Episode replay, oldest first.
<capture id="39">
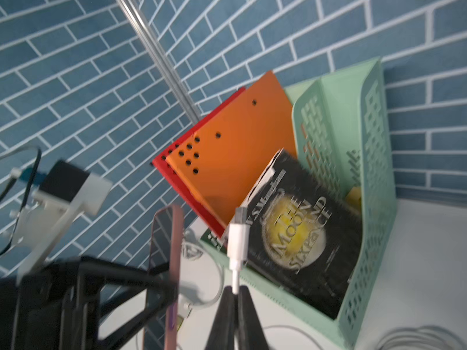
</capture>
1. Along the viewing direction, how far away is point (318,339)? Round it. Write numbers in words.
twenty-nine centimetres
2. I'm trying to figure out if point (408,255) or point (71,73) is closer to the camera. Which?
point (408,255)
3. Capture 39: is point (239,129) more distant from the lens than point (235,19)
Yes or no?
no
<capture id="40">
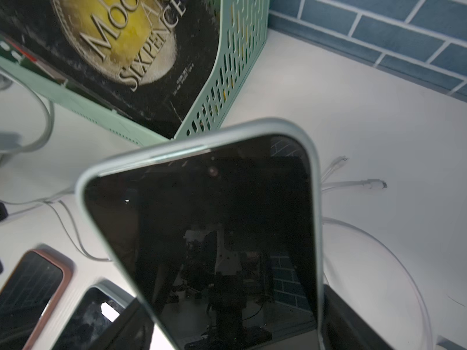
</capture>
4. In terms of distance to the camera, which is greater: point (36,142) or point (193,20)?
point (36,142)
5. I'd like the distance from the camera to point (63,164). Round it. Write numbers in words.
thirty-one centimetres
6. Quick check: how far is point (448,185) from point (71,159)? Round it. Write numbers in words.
fifty-six centimetres
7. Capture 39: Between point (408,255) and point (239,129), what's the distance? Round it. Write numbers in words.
thirty-three centimetres
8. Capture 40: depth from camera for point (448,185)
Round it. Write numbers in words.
twenty-eight centimetres
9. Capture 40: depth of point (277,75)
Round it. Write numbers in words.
thirty-four centimetres
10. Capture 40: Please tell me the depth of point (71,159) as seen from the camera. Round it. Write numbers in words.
thirty-one centimetres
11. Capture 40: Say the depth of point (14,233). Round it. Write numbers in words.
twenty-eight centimetres
